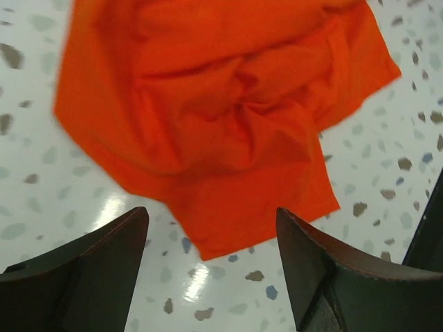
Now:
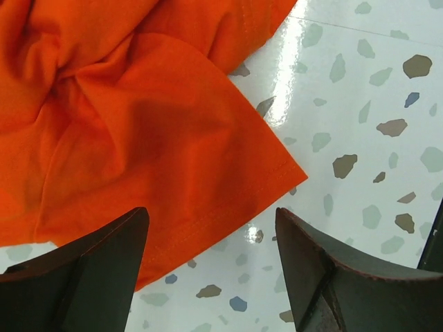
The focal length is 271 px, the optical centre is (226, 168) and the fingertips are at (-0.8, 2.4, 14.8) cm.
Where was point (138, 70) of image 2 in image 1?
[277, 115]
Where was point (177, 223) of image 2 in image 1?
[253, 216]
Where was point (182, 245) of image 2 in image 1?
[250, 233]
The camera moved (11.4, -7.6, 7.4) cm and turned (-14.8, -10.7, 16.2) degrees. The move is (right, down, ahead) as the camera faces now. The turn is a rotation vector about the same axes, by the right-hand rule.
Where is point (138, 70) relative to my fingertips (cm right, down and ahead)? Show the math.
Same point in image 1: (277, 115)
Lens distortion: small
Corrected for the turn = (277, 115) rotated by (14.8, 10.7, -16.2) degrees = (309, 10)
Disparity in x = 309 − 138 = 171 px
Pixels from centre = 309 − 226 = 83 px
Depth = (focal length × move right − pixels from centre × move ahead) ÷ disparity = (271 × 11.4 − 83 × 7.4) ÷ 171 = (3089.4 − 614.2) ÷ 171 = 2475.2 ÷ 171 = 14.5 cm
Right of the camera = (x − centre x) × depth ÷ focal length = (138 − 226) × 14.5 ÷ 271 = -4.7 cm
Down from the camera = (y − centre y) × depth ÷ focal length = (70 − 168) × 14.5 ÷ 271 = -5.2 cm
Offset = (right, down, depth) − fingertips = (-4.7, -5.2, 14.5) − (-0.8, 2.4, 14.8) = (-3.9, -7.6, -0.3) cm
Between the fingers? no
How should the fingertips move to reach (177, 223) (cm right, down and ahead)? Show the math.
Same point in image 1: (253, 216)
Lens distortion: small
Corrected for the turn = (253, 216) rotated by (14.8, 10.7, -16.2) degrees = (308, 130)
Disparity in x = 308 − 177 = 131 px
Pixels from centre = 308 − 226 = 82 px
Depth = (focal length × move right − pixels from centre × move ahead) ÷ disparity = (271 × 11.4 − 82 × 7.4) ÷ 131 = (3089.4 − 606.8) ÷ 131 = 2482.6 ÷ 131 = 19.0 cm
Right of the camera = (x − centre x) × depth ÷ focal length = (177 − 226) × 19.0 ÷ 271 = -3.4 cm
Down from the camera = (y − centre y) × depth ÷ focal length = (223 − 168) × 19.0 ÷ 271 = 3.9 cm
Offset = (right, down, depth) − fingertips = (-3.4, 3.9, 19.0) − (-0.8, 2.4, 14.8) = (-2.6, 1.5, 4.2) cm
Between the fingers? no
